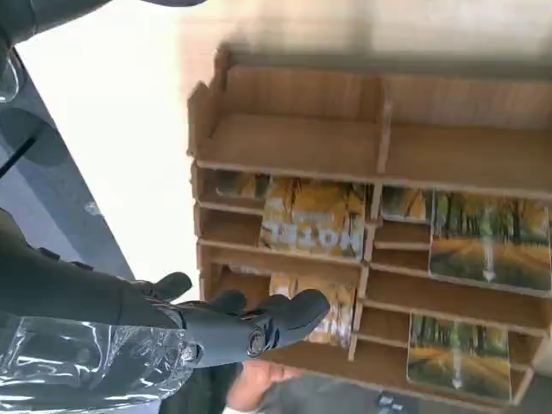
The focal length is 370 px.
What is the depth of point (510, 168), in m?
0.184
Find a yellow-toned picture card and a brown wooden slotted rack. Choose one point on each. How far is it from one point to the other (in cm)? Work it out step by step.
Yellow-toned picture card: pixel (314, 219), depth: about 20.3 cm
Brown wooden slotted rack: pixel (478, 99), depth: about 20.1 cm
Gap across the image: about 11.0 cm
Depth gap = 20.3 - 20.1 = 0.2 cm
Straight-line distance = sqrt(gap across the image^2 + depth gap^2) = sqrt(11.0^2 + 0.2^2) = 11.0 cm
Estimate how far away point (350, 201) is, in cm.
20.4
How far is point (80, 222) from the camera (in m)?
1.759
